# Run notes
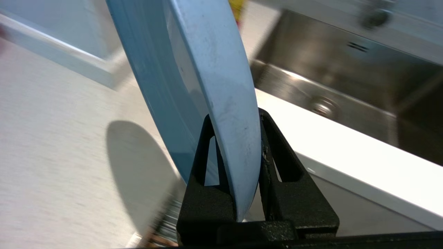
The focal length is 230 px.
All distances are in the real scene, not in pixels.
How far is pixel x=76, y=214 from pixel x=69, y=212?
0.9 cm

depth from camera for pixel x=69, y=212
27.7 cm

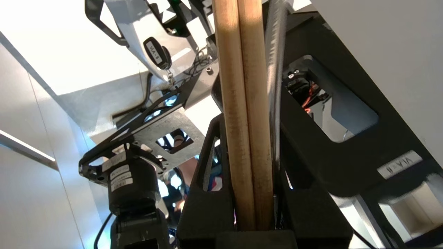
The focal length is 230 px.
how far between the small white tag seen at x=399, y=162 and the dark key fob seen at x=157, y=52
36.8 cm

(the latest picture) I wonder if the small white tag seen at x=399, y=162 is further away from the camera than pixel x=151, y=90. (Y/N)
N

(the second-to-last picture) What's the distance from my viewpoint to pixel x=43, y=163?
31.0 cm

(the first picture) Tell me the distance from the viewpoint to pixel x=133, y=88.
40.7 cm

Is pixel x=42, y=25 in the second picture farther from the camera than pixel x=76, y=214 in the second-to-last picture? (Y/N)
Y

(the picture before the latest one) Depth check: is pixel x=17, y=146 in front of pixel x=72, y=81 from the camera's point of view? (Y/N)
Y

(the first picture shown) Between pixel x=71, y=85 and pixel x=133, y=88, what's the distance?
10.4 cm

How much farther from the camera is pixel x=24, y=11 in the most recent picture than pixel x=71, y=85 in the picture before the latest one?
25.2 cm

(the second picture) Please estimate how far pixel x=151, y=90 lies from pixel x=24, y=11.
64.6 cm

